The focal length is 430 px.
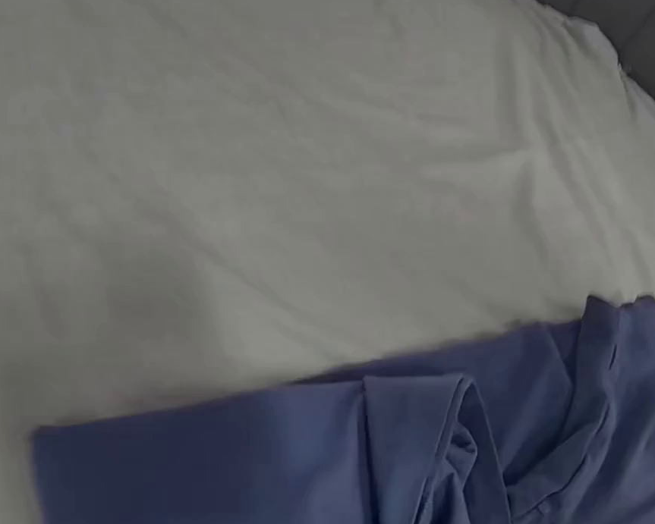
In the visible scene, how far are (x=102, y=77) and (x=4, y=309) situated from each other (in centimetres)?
19.2

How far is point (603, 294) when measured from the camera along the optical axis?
0.309m

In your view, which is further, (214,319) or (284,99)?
(284,99)

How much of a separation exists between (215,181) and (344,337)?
0.115 metres

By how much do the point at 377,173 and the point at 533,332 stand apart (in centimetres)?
14.1

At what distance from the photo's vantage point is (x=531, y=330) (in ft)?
0.784

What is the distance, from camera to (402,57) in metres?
0.405

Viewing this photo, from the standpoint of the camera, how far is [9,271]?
0.176 meters

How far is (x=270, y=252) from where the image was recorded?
0.226 metres

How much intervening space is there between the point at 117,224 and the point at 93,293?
42 mm

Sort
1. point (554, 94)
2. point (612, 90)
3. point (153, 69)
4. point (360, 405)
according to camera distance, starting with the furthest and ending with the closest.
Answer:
point (612, 90) → point (554, 94) → point (153, 69) → point (360, 405)

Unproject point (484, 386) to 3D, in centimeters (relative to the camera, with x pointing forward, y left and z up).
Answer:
(20.9, -8.3, -6.1)

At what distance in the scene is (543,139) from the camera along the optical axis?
15.81 inches

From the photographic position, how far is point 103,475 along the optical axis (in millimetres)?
136

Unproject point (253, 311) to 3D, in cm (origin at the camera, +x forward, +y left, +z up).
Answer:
(20.4, 3.6, -2.3)

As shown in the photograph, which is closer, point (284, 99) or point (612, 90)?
point (284, 99)

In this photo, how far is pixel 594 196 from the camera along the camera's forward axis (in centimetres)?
38.3

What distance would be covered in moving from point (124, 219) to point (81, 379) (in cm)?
8.9

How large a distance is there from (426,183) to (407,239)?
59 millimetres

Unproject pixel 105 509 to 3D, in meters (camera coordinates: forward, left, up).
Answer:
(0.129, 0.085, -0.091)

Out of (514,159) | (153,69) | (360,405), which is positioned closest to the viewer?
(360,405)

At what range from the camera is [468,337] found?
0.778 feet
